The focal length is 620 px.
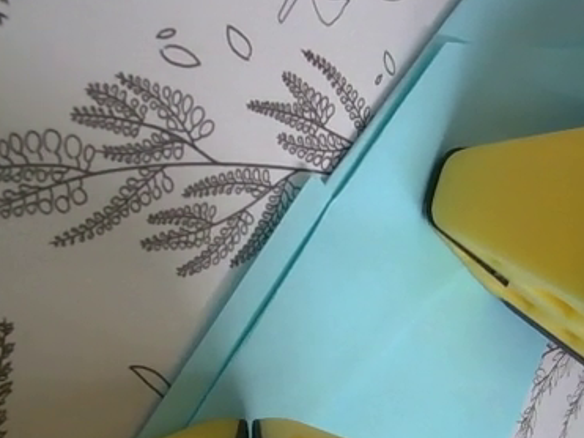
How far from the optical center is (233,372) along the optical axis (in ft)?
0.308

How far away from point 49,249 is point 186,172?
0.070 ft

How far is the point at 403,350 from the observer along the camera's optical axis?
0.126 metres

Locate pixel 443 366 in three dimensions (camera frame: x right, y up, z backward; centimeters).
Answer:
(3.3, -3.2, -13.7)

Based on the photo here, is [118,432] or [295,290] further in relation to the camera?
[295,290]

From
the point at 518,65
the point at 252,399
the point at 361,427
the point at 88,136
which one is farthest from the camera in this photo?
the point at 518,65

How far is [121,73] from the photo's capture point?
74mm

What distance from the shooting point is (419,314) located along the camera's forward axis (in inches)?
5.01

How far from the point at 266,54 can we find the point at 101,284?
0.134 ft

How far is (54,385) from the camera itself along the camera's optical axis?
7.3cm

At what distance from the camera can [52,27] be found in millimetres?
67

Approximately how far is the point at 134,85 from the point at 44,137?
13mm

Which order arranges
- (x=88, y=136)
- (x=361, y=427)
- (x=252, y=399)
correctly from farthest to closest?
(x=361, y=427) > (x=252, y=399) > (x=88, y=136)

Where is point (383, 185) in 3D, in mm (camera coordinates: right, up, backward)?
(16, 6, -113)

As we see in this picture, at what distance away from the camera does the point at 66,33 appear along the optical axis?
0.225 ft

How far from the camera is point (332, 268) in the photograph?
0.107 metres

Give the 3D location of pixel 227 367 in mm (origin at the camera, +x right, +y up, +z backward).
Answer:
(-10, -23, -93)

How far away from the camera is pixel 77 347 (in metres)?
0.075

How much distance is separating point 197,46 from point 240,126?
0.013 m

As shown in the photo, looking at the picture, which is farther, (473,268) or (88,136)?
(473,268)

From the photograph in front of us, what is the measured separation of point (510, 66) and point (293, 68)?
67 mm

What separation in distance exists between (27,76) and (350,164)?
0.056 m

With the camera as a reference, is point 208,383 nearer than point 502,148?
Yes
